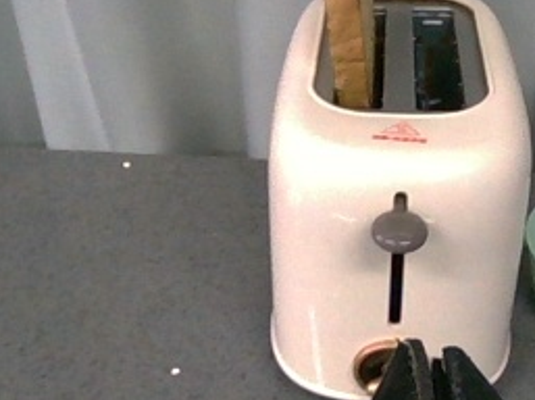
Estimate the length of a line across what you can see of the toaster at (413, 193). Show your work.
Actual size ≈ 12.0 cm
Endpoints: (269, 193), (527, 193)
Apparent size = 527 - 269 = 258 px
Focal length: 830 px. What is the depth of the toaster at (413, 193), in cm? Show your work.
Distance from the camera = focal length × actual size / apparent size = 830 × 12.0 / 258 = 38.6 cm
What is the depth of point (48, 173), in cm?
65.9
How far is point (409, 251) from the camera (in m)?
0.351
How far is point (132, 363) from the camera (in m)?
0.485
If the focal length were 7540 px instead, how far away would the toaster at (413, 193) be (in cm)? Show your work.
Distance from the camera = focal length × actual size / apparent size = 7540 × 12.0 / 258 = 350.7 cm
